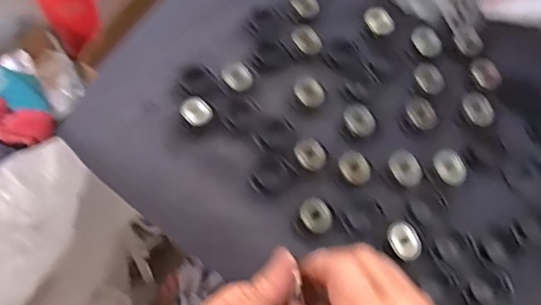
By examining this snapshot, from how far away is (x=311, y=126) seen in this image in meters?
0.449

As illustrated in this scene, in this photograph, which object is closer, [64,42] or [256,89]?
[256,89]

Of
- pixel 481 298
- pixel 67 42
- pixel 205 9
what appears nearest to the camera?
pixel 481 298

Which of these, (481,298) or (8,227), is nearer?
(481,298)

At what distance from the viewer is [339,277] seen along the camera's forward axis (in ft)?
0.946

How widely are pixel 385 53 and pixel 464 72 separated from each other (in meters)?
0.070

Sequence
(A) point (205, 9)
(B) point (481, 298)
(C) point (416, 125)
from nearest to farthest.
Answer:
(B) point (481, 298), (C) point (416, 125), (A) point (205, 9)

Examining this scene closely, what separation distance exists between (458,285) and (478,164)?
10.0 centimetres

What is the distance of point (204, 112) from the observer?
0.439 m

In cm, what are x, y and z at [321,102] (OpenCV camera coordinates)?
(4.3, -4.2, 44.3)

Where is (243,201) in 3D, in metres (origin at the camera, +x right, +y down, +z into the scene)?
(-0.022, 0.039, 0.415)

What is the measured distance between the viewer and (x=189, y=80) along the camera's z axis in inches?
17.81

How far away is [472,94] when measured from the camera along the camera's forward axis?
0.438 meters

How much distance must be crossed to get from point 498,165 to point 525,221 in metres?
0.048

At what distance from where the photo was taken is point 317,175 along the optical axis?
1.381 feet

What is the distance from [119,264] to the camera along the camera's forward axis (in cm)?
65.2

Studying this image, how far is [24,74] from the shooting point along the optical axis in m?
0.941

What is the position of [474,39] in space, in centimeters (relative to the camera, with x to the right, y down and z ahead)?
(18.0, -9.9, 46.4)

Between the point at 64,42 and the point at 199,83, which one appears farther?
the point at 64,42

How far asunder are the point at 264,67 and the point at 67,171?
26.6cm

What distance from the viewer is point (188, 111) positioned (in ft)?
1.429

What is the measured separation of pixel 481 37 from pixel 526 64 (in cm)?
4.5

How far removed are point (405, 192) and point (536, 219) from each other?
0.099 meters
